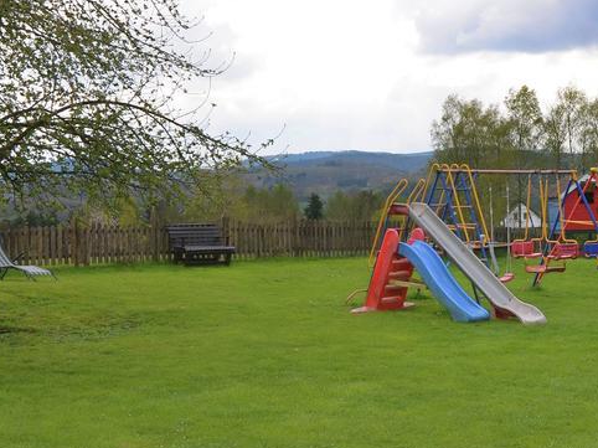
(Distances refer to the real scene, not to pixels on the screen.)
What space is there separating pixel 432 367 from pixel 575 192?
1201 cm

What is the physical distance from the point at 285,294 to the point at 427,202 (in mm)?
3087

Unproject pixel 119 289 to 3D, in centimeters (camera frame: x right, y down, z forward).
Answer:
(-313, 116, 1946)

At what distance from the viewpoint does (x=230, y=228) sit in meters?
27.7

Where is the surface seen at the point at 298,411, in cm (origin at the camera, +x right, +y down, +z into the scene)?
(1, 149, 846)

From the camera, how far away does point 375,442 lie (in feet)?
24.0

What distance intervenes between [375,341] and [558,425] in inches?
190

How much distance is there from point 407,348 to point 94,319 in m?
5.07

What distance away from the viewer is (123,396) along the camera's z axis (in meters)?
9.39

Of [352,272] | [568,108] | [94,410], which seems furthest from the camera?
[568,108]

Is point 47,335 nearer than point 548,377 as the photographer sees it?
No

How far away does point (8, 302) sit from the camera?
1686cm

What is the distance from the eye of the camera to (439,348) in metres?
11.7

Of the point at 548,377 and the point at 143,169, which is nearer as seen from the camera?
the point at 548,377

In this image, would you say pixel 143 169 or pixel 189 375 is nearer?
pixel 189 375

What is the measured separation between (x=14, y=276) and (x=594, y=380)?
15447mm

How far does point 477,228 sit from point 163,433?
50.4 ft

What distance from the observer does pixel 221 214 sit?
30781 millimetres

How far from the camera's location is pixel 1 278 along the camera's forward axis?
2069cm

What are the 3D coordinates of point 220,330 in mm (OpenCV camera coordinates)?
(-956, 1342, 13560)

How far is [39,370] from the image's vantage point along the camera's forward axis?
10.9 m

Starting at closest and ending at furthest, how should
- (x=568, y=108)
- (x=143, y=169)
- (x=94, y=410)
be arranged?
(x=94, y=410) → (x=143, y=169) → (x=568, y=108)

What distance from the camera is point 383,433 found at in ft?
24.8
